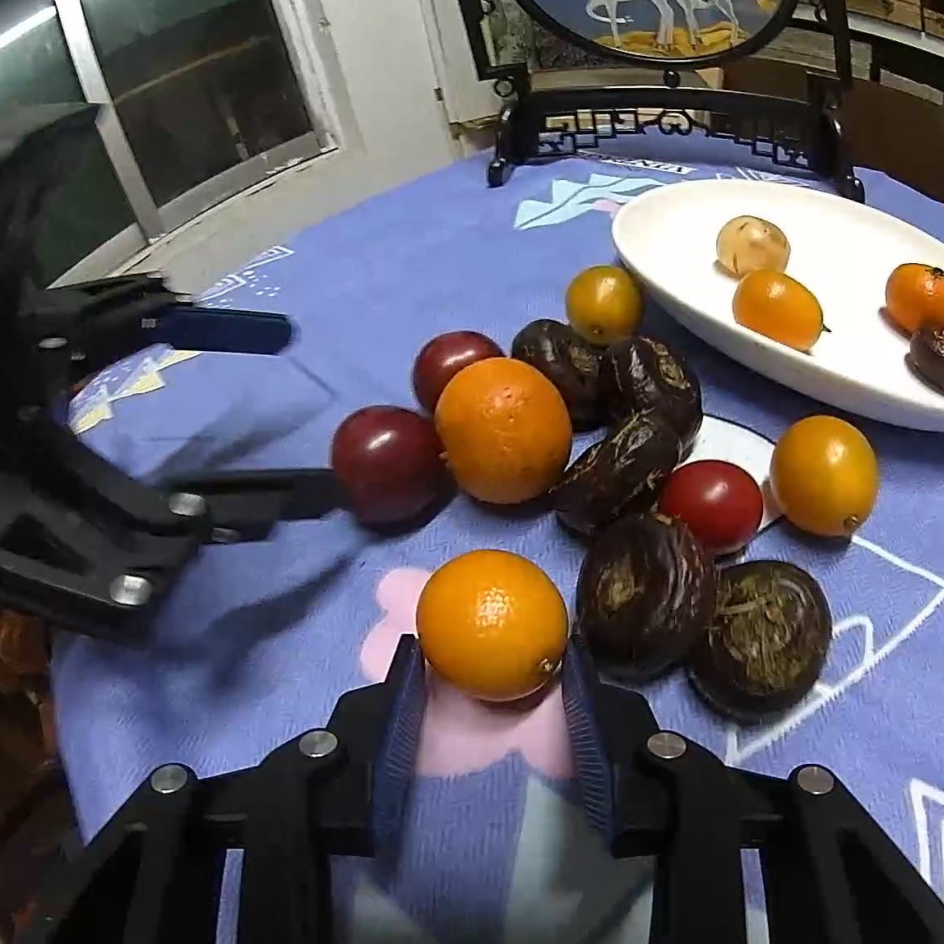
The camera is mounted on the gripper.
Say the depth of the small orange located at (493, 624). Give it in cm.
10.6 centimeters, roughly.
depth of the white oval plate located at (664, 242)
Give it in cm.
Estimated at 24.8 centimeters.
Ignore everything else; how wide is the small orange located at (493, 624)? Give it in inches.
I'd say 1.4 inches.
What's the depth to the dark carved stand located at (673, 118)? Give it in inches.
Somewhere near 15.1 inches.
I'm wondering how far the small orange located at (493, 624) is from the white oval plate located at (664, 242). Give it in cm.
Approximately 25.1 centimeters.
